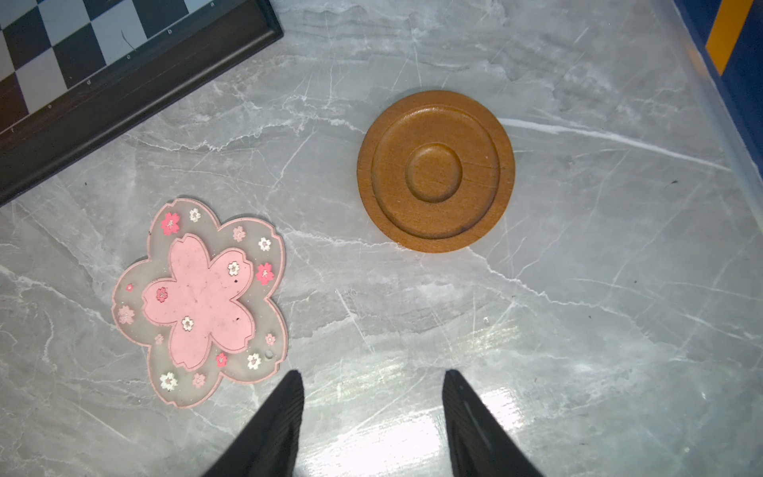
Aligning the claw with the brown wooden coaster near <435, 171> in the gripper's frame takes 1.9 inches right and 1.4 inches up.
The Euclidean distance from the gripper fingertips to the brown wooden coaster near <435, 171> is 5.7 inches.
